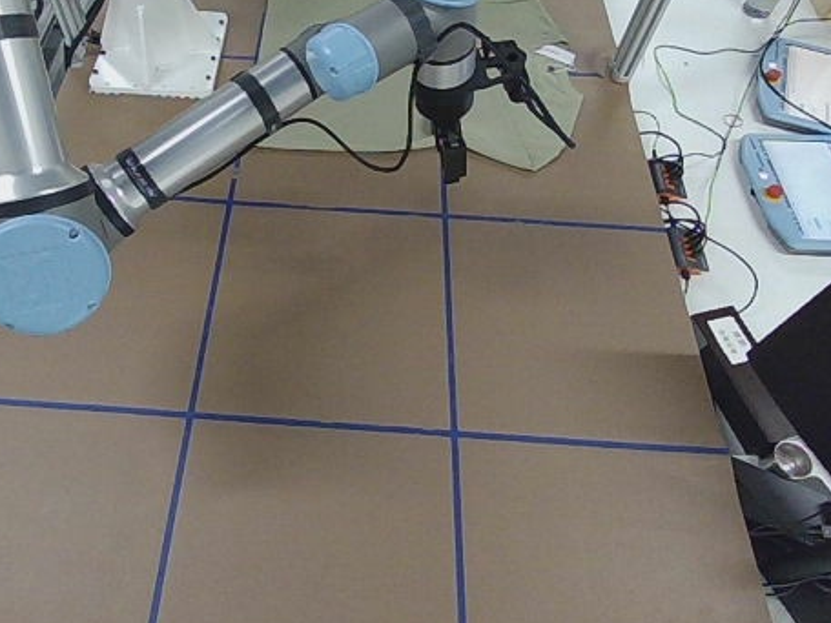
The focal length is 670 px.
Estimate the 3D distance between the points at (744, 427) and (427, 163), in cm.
69.0
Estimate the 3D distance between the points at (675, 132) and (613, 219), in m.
0.414
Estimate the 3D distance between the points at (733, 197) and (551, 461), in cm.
77.6
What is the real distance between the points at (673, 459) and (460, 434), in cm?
30.8
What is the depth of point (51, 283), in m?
0.599
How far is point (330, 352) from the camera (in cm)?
108.1
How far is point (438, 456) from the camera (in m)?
0.986
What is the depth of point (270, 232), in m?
1.217
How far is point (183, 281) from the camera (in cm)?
115.5
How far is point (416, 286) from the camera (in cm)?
115.2
